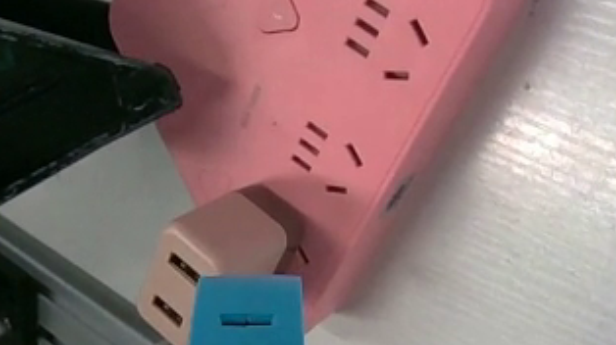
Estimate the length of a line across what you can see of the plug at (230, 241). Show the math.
Real size ≈ 5.8 cm
Edges: (143, 314), (279, 202)
Size in the image = √((279 − 143)² + (314 − 202)²) = 176 px
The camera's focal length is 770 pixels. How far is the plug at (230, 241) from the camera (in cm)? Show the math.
Depth = focal length × real size ÷ size in the image = 770 × 5.8 ÷ 176 = 25.4 cm
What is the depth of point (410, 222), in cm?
26.6
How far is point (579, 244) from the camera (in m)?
0.228
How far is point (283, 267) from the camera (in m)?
0.266
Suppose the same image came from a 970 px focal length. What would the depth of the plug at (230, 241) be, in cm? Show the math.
Depth = focal length × real size ÷ size in the image = 970 × 5.8 ÷ 176 = 32.0 cm
